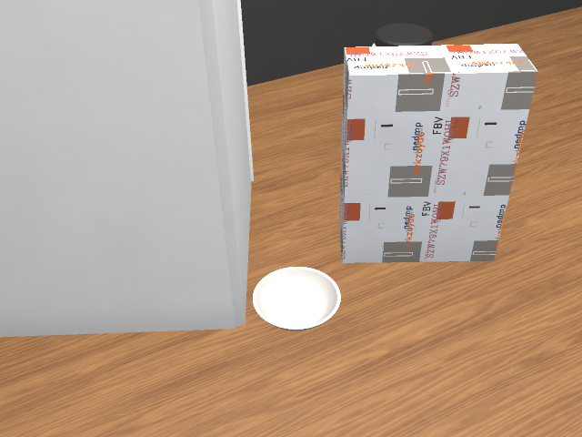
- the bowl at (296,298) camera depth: 58 centimeters.
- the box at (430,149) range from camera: 54 centimeters.
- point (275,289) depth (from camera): 58 centimeters.
